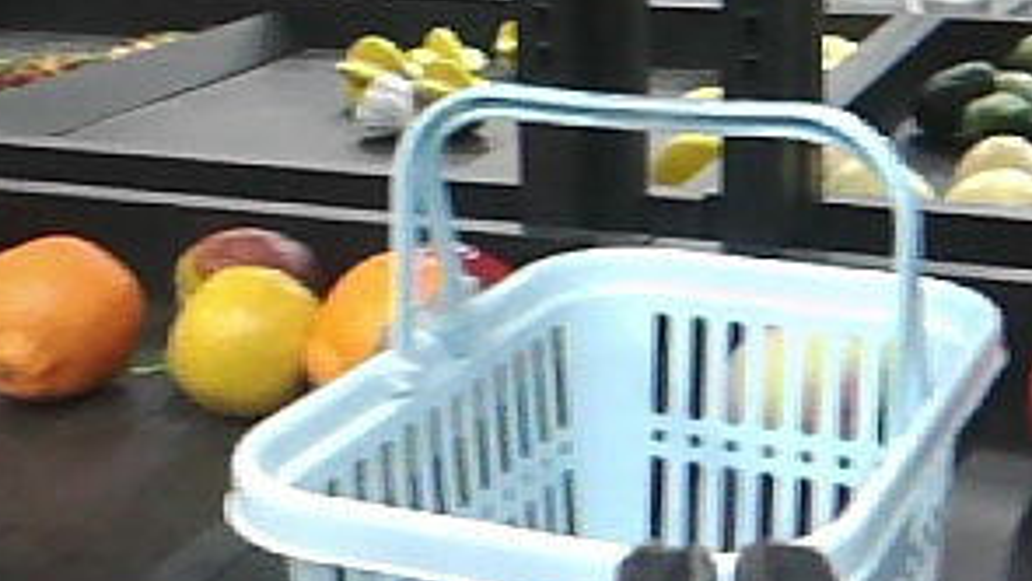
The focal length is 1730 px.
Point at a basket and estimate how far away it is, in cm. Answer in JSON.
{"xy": [592, 407], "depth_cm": 73.7}
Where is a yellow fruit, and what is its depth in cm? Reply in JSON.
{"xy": [243, 327], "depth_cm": 92.9}
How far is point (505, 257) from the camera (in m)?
1.06
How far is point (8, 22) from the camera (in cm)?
216.6
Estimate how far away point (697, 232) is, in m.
1.14
